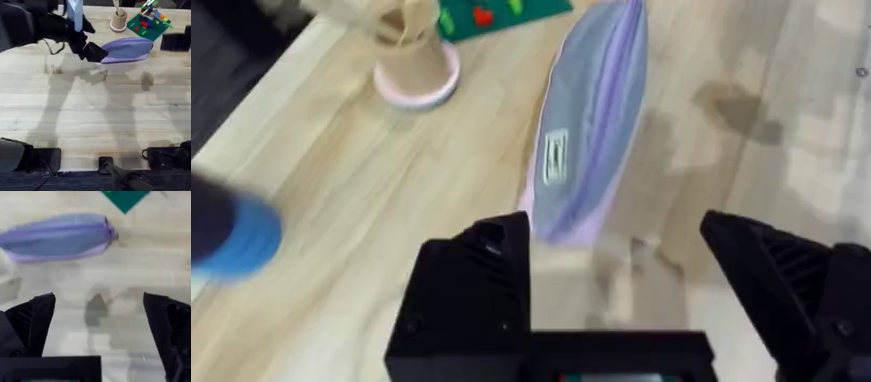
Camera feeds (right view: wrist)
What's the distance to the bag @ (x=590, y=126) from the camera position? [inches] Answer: 10.5
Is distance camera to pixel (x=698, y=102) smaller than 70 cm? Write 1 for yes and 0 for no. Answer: 1
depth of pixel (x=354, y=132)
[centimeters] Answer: 36.1
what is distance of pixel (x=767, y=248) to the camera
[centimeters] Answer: 13.7
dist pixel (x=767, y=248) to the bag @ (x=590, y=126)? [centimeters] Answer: 15.1
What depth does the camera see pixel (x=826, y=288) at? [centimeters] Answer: 11.3
